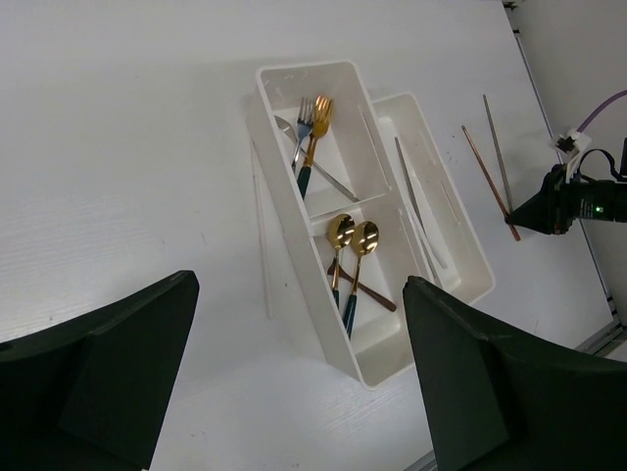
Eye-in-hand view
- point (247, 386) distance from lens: 45.4 cm
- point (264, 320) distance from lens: 47.5 cm
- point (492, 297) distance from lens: 64.1 cm
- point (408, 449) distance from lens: 53.0 cm
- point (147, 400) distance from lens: 10.8 cm
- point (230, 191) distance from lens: 48.3 cm
